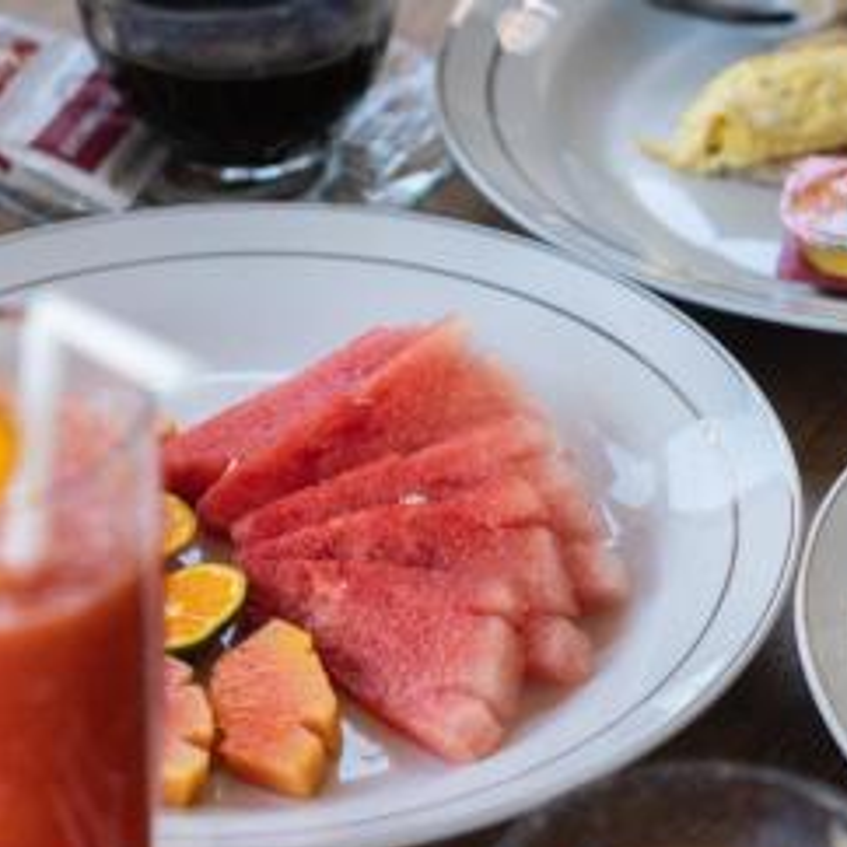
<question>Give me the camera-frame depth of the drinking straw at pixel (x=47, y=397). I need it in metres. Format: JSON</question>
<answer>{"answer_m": 0.528}</answer>
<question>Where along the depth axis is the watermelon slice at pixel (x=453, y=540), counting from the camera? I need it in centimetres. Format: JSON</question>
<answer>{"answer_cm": 76.8}</answer>
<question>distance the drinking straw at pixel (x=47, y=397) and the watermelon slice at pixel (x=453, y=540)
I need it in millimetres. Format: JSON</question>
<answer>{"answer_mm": 247}</answer>
